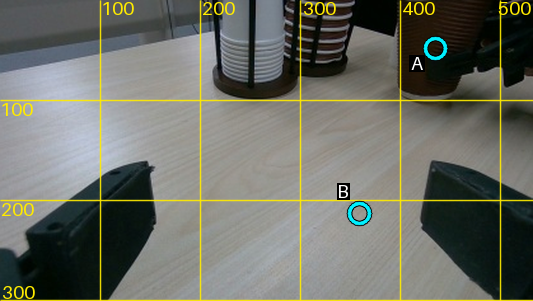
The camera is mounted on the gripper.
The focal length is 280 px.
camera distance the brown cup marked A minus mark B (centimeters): 8.5
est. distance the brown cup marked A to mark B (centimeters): 20.2
